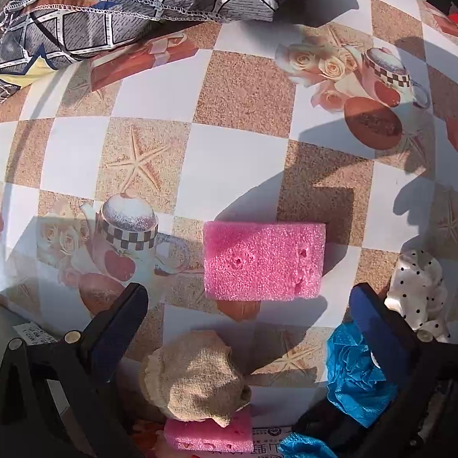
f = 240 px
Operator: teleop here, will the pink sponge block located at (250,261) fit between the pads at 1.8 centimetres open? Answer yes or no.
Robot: No
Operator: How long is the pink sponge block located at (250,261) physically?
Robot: 6.9 centimetres
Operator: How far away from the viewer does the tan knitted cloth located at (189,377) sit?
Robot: 11.8 centimetres
